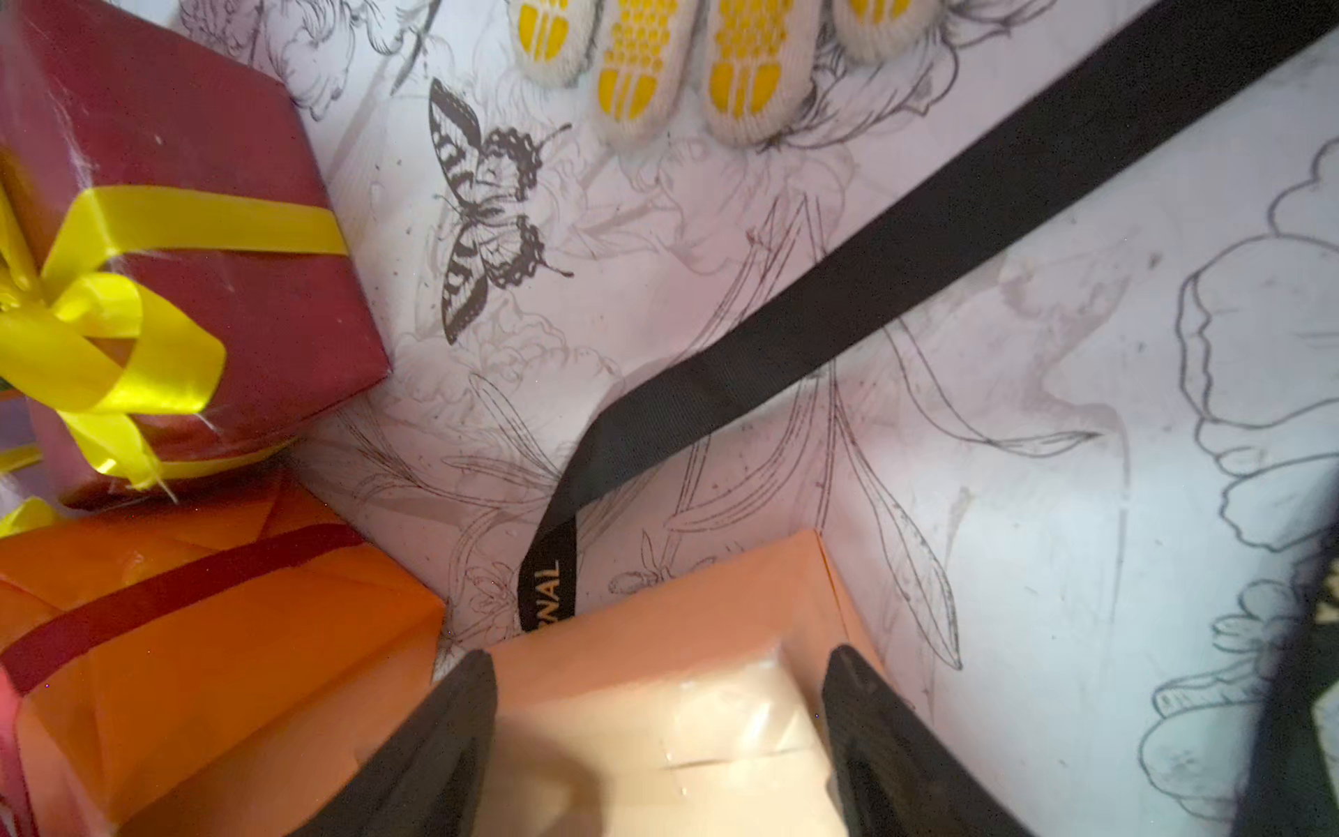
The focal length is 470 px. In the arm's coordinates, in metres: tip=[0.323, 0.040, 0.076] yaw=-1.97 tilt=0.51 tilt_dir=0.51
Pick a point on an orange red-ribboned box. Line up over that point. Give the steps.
Orange red-ribboned box: pixel (217, 653)
Where the gripper would land: (745, 539)
Error right in the image ≈ -0.163 m
Error up in the image ≈ -0.038 m
Image right, in the arm's axes = (cos(yaw), sin(yaw)) = (cos(-1.97), sin(-1.97)) = (-0.389, -0.921)
Image up, in the arm's axes = (-sin(yaw), cos(yaw)) = (0.921, -0.389)
Move = error right * image right + error up * image up = -0.163 * (-0.389, -0.921) + (-0.038) * (0.921, -0.389) = (0.028, 0.165) m
New position = tip + move = (0.323, 0.040) + (0.028, 0.165) = (0.351, 0.205) m
Distance to move = sqrt(0.028^2 + 0.165^2) = 0.167 m
Already lined up (within 0.02 m)? 0.167 >= 0.02, so no
